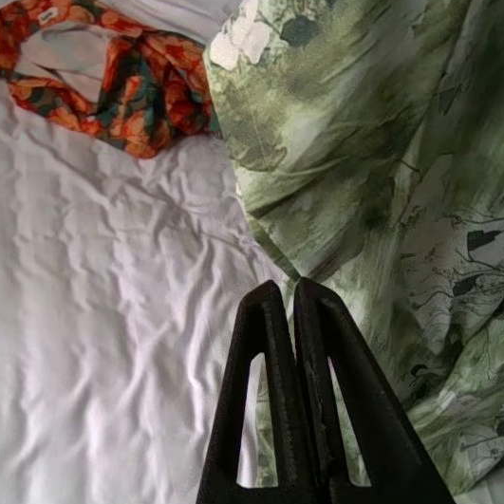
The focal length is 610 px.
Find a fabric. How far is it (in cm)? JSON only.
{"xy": [151, 108], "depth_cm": 96.4}
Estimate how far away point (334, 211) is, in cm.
30.7
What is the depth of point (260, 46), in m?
0.270
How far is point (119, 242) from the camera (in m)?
0.875
